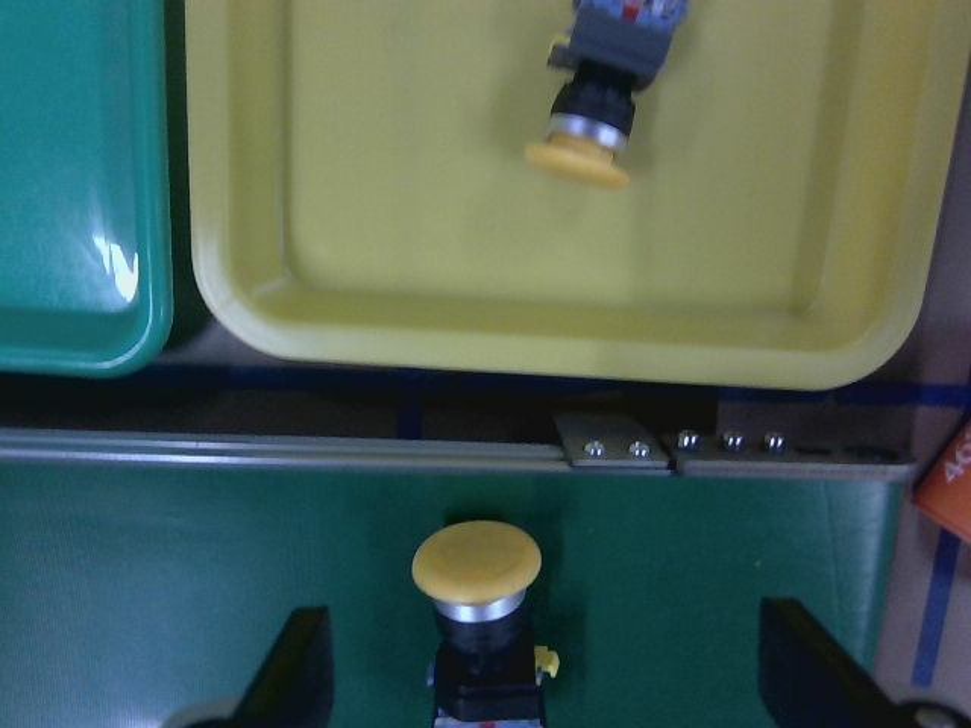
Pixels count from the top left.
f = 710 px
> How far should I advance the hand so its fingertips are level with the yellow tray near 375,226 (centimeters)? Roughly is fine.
13 centimeters
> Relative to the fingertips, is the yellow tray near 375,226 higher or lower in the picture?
higher
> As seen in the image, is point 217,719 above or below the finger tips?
below
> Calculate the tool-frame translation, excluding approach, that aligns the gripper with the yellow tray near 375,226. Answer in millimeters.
left 56 millimeters, up 98 millimeters
